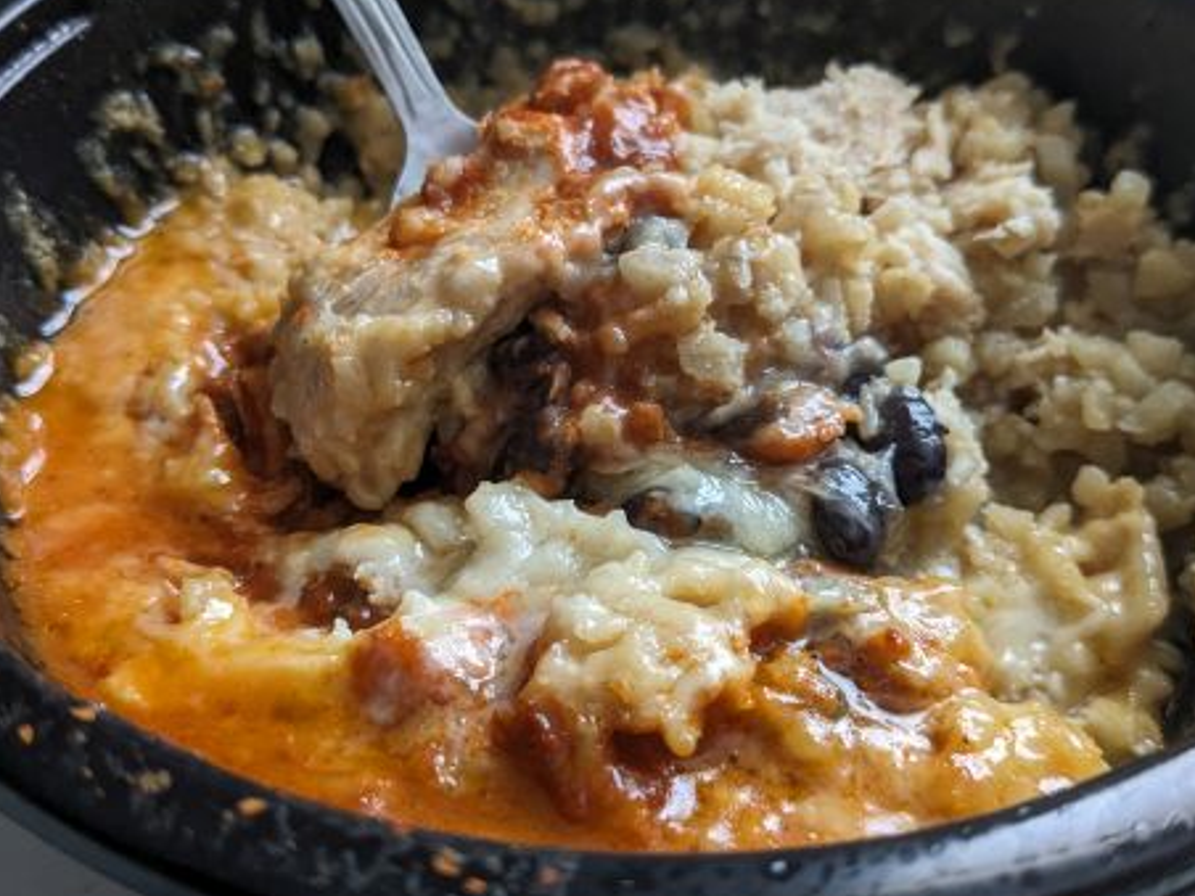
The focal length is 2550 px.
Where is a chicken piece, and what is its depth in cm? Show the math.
Position in the image: (458, 273)
Edge pixels: (300, 453), (643, 77)
Size in pixels = √((643 - 300)² + (453 - 77)²) = 509 px
Real size ≈ 5.1 cm
Depth = focal length × real size / size in pixels = 2550 × 5.1 / 509 = 25.6 cm
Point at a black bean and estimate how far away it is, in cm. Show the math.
Position in the image: (849, 511)
Edge pixels: (842, 455), (860, 566)
Size in pixels = √((860 - 842)² + (566 - 455)²) = 112 px
Real size ≈ 1.1 cm
Depth = focal length × real size / size in pixels = 2550 × 1.1 / 112 = 25.0 cm
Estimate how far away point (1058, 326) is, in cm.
27.8
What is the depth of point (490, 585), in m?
0.24
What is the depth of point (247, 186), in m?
0.30
